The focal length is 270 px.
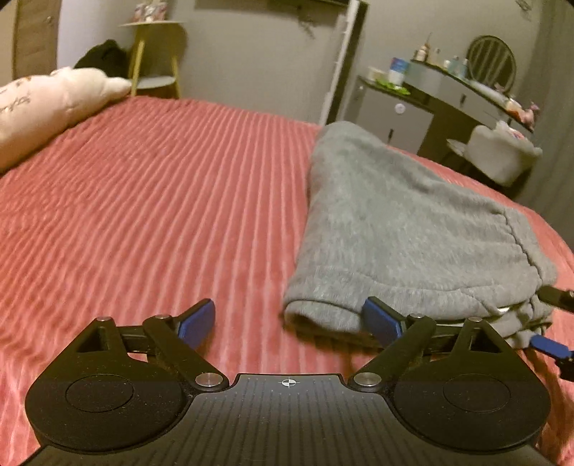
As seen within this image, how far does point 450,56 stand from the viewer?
126.5 cm

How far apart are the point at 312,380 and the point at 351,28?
1.640m

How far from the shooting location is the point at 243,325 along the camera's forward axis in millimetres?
176

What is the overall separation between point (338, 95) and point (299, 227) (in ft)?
4.837

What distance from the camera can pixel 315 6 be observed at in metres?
1.275

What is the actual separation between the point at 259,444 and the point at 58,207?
302 millimetres

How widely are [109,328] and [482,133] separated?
1.611m

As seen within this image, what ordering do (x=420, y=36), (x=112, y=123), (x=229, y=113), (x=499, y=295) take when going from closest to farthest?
(x=499, y=295), (x=112, y=123), (x=229, y=113), (x=420, y=36)

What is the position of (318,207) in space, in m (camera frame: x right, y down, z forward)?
(0.024, -0.023, 0.218)

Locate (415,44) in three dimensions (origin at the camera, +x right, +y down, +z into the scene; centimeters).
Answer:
(81.8, -124.0, 127.6)

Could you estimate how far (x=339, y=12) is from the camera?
4.200 feet

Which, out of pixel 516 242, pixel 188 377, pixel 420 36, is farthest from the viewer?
pixel 420 36

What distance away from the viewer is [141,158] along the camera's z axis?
297 millimetres

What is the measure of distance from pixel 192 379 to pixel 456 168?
185.8cm

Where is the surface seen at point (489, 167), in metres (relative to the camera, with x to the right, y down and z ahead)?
(1.125, -0.383, 1.170)

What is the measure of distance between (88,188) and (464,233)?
1.393 feet

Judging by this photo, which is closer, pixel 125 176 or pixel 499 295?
pixel 499 295

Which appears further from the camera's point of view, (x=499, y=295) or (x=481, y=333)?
(x=499, y=295)

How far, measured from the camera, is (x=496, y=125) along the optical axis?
108.4 cm

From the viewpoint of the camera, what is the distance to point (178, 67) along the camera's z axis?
156.4cm

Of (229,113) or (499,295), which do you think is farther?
(229,113)

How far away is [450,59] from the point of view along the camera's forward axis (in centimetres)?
127.9

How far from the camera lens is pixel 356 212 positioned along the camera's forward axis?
0.211m
